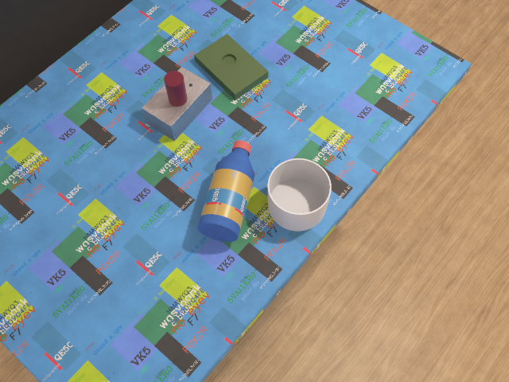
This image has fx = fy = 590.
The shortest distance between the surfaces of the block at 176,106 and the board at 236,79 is 29 mm.
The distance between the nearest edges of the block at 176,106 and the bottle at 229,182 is 98 mm.
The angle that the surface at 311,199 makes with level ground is 0 deg.
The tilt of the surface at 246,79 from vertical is 90 deg.
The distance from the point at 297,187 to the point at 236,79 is 231 mm.
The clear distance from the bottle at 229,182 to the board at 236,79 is 110 mm.
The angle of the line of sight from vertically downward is 27 deg.
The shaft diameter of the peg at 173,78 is 31 mm.
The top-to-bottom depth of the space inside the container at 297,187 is 59 mm.
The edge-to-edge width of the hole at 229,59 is 25 mm.
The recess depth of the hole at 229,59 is 6 mm.
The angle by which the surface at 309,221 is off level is 89 deg.
